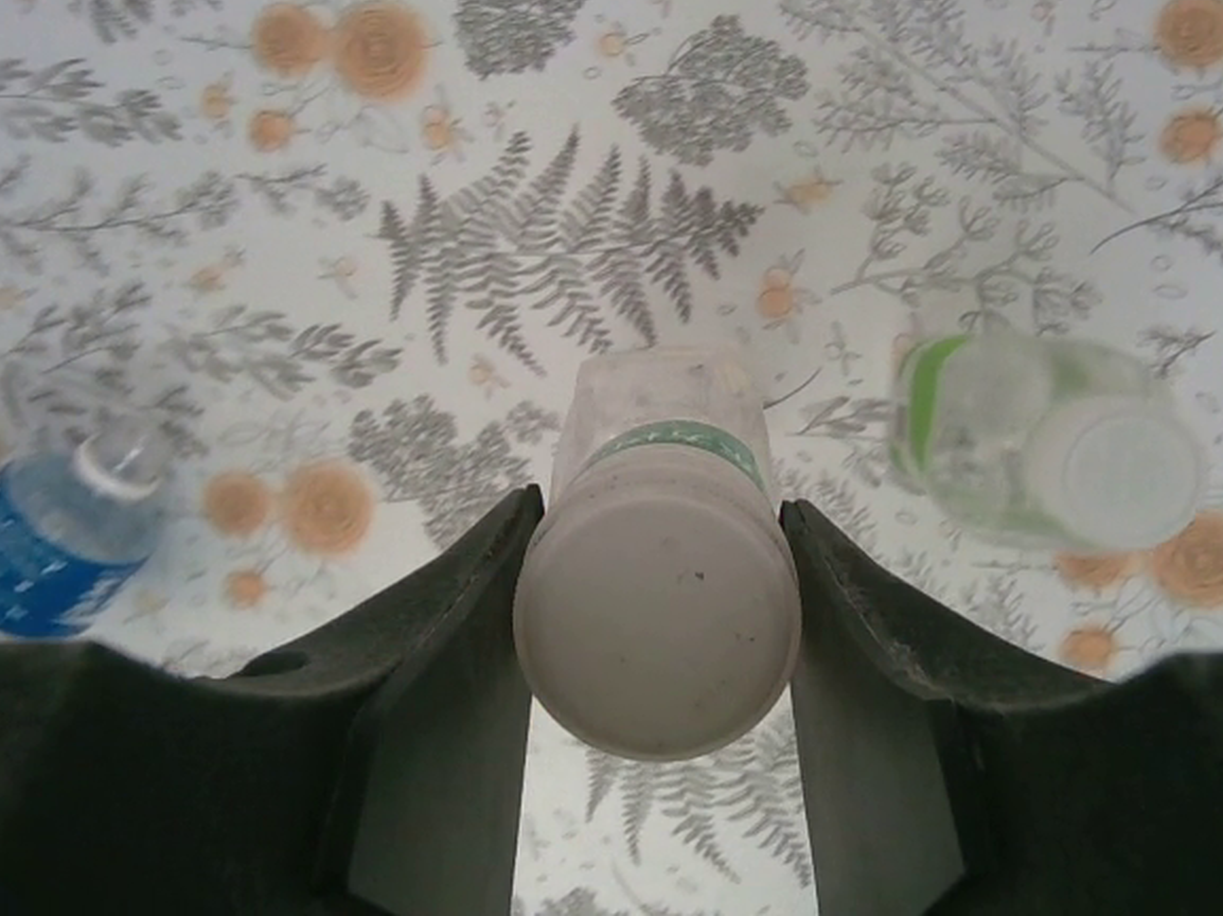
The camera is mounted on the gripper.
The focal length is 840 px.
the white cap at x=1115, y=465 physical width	34 millimetres
